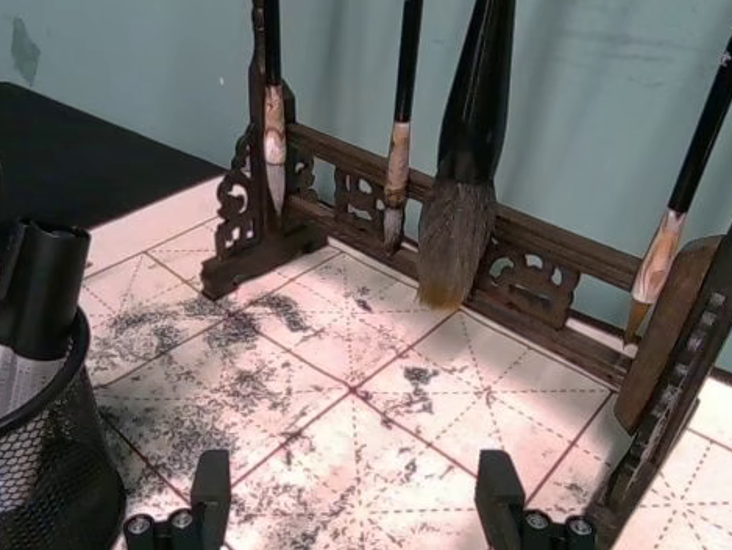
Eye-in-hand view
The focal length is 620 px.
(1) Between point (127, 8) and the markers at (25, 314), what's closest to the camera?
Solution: The markers at (25, 314)
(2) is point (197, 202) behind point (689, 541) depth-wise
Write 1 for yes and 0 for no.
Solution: 1
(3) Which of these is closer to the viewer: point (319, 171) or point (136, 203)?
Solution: Point (319, 171)
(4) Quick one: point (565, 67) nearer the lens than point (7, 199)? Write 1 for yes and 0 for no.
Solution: 1
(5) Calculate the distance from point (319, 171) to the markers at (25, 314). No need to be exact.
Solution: 24 centimeters
